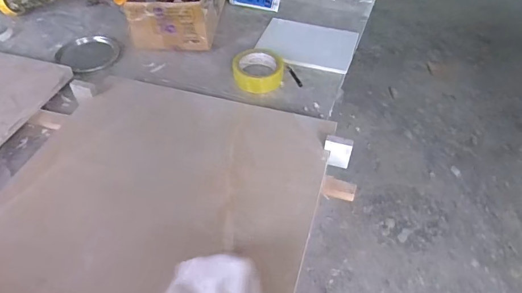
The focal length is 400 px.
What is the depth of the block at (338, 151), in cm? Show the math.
Edges: (341, 137), (334, 166)
Actual size ≈ 4.6 cm
Apparent size = sqrt((341 - 334)^2 + (166 - 137)^2) = 30 px
Distance = focal length * actual size / apparent size = 400 * 4.6 / 30 = 61.3 cm
